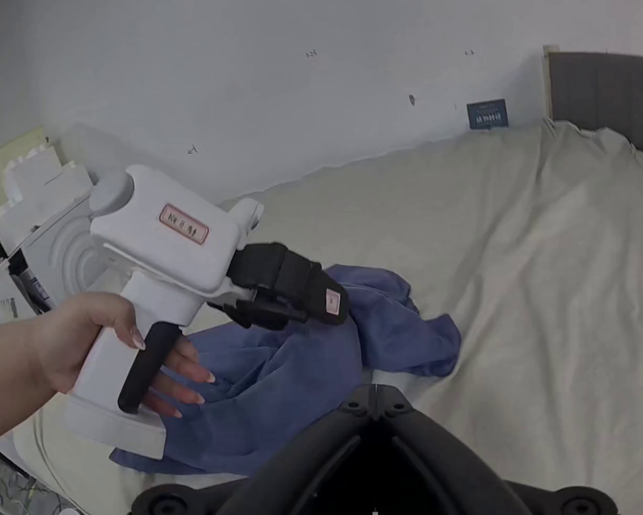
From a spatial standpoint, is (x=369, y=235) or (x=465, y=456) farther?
(x=369, y=235)

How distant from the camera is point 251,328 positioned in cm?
46.1

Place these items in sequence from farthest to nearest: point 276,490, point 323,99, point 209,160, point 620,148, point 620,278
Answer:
1. point 209,160
2. point 323,99
3. point 620,148
4. point 620,278
5. point 276,490

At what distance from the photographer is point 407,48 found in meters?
0.938

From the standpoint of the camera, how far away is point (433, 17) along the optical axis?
84.9cm

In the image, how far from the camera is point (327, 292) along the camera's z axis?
254mm

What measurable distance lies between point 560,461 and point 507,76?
51.84 inches

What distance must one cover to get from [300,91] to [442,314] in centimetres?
106.7

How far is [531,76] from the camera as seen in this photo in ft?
2.908

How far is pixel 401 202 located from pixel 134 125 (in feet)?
4.434

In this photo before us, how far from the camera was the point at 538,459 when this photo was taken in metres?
0.182

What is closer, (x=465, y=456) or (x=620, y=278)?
(x=465, y=456)

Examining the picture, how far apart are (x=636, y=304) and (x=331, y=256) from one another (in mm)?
516

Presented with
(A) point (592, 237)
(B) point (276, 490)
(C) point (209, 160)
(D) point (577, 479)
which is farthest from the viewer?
(C) point (209, 160)

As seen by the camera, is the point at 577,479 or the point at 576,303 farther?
the point at 576,303

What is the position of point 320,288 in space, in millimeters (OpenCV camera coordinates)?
(-1, 26, 250)

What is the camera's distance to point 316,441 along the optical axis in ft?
0.237

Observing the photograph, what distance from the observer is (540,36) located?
77.9 cm

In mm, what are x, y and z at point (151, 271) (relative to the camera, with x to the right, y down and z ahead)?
(-117, 9, 187)

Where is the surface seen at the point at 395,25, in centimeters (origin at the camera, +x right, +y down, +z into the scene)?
(23.9, -88.9, 89.3)

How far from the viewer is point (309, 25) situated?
934mm

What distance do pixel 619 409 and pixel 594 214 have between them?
37.9 cm

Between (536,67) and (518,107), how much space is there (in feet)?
0.679
